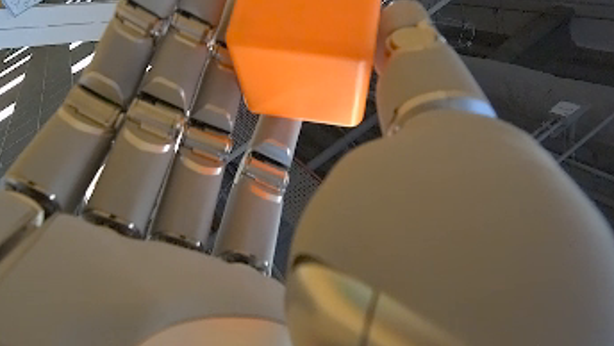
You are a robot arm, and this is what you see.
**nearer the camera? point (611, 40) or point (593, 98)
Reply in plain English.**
That's point (593, 98).

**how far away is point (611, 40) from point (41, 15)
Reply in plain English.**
roughly 5.83 m

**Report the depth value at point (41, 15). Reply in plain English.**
I'd say 3.89 m.

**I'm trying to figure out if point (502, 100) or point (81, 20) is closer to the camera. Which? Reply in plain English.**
Going with point (502, 100).

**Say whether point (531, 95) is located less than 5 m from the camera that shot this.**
Yes.

